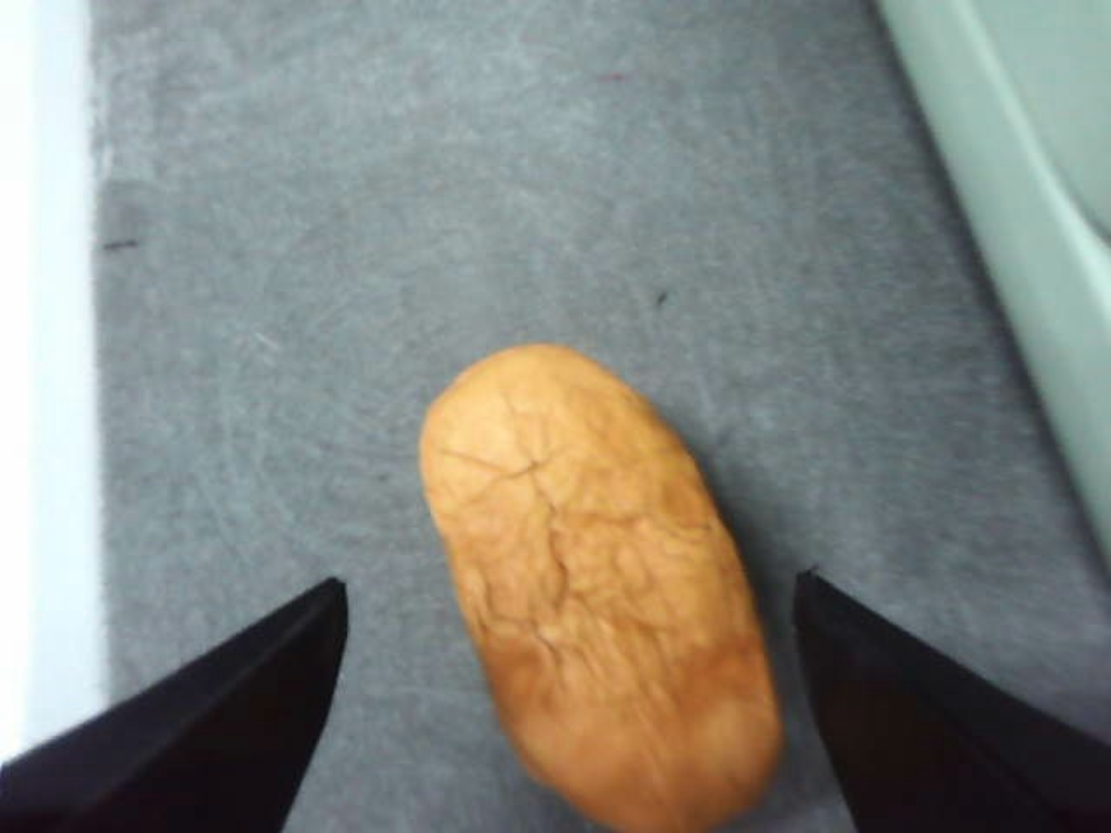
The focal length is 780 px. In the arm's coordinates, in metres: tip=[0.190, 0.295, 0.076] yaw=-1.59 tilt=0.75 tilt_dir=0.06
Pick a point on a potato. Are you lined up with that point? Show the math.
Potato: pixel (594, 582)
Going straight down, the gripper lands at: (577, 607)
Error right in the picture ≈ 0.003 m
Error up in the picture ≈ 0.004 m
Picture right, in the arm's axes = (cos(yaw), sin(yaw)) = (cos(-1.59), sin(-1.59)) = (-0.019, -1.000)
Picture up, in the arm's axes = (-sin(yaw), cos(yaw)) = (1.000, -0.019)
Move = error right × picture right + error up × picture up = 0.003 × (-0.019, -1.000) + 0.004 × (1.000, -0.019) = (0.004, -0.003) m
Target = tip + move = (0.190, 0.295) + (0.004, -0.003) = (0.194, 0.292) m
Length of the move = √(0.004² + (-0.003)²) = 0.005 m
Lined up (within 0.02 m)? 0.005 < 0.02, so yes
